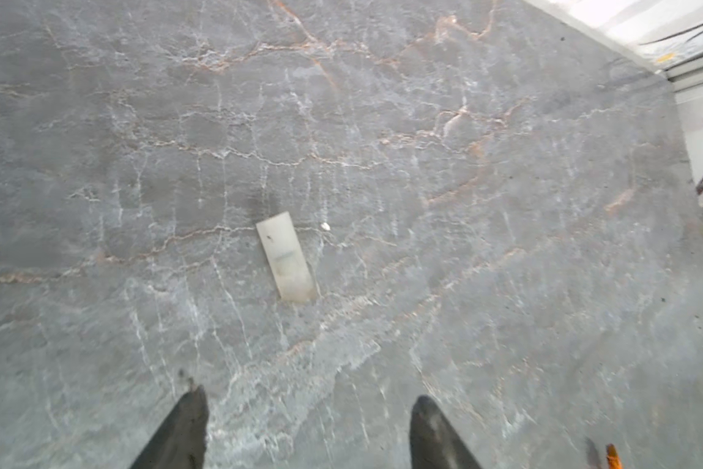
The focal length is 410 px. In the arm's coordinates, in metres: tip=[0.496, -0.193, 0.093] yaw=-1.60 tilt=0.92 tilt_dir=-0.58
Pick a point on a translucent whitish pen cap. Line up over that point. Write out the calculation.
Translucent whitish pen cap: pixel (277, 231)
Where the gripper would land: (194, 371)
Offset right in the picture ≈ 0.032 m
Offset up in the picture ≈ 0.052 m
Picture right, in the arm's axes = (cos(yaw), sin(yaw)) = (cos(-1.60), sin(-1.60)) = (-0.029, -1.000)
Picture up, in the arm's axes = (-sin(yaw), cos(yaw)) = (1.000, -0.029)
Move = offset right × picture right + offset up × picture up = 0.032 × (-0.029, -1.000) + 0.052 × (1.000, -0.029) = (0.051, -0.034) m
Goal = tip + move = (0.496, -0.193) + (0.051, -0.034) = (0.547, -0.227) m
Distance to move = √(0.051² + (-0.034)²) = 0.061 m
Lined up before moving (within 0.02 m)? 0.061 ≥ 0.02, so no
